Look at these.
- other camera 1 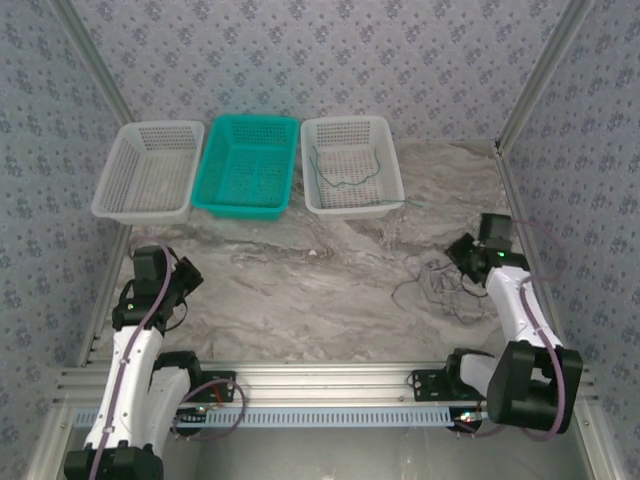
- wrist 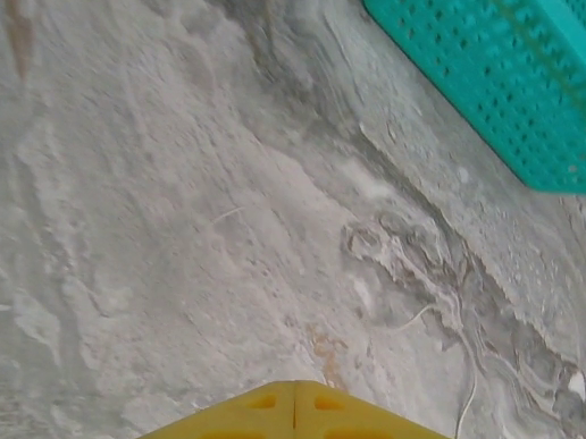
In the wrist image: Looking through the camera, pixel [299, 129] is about 0.249 m away.
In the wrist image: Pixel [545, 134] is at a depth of 0.269 m.
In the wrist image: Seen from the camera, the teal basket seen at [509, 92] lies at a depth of 0.258 m.
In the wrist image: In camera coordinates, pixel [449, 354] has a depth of 0.271 m.
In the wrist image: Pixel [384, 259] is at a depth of 0.260 m.
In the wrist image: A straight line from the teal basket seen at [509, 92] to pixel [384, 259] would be 0.119 m long.
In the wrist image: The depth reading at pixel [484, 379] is 0.280 m.
